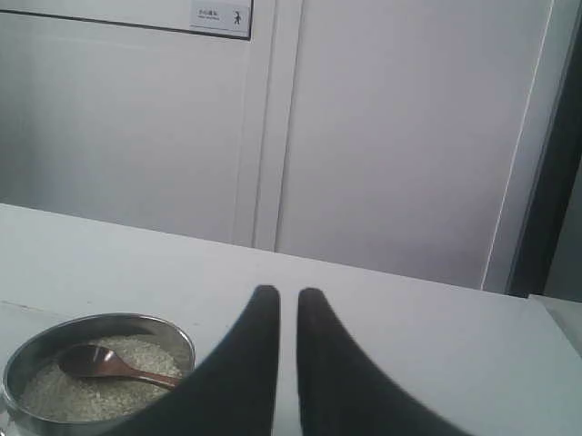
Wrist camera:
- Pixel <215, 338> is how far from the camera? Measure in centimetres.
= 50.4
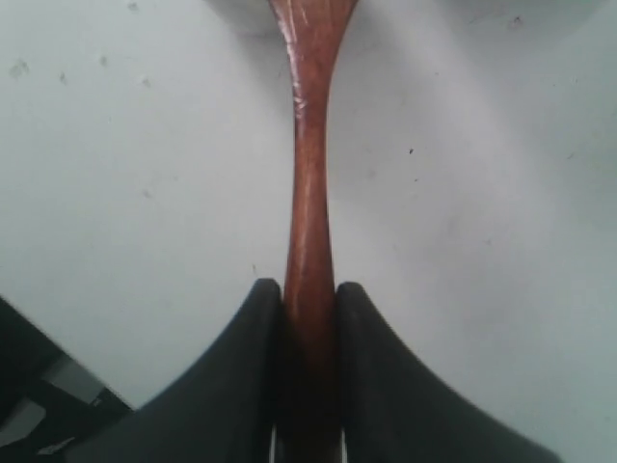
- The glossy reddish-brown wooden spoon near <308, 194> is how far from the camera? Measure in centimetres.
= 10.8
